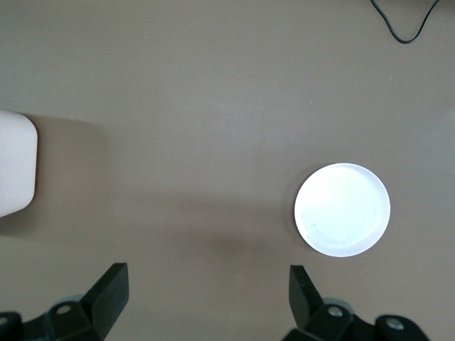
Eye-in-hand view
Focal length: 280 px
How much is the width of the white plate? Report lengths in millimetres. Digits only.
188
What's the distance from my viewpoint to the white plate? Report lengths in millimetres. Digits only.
547
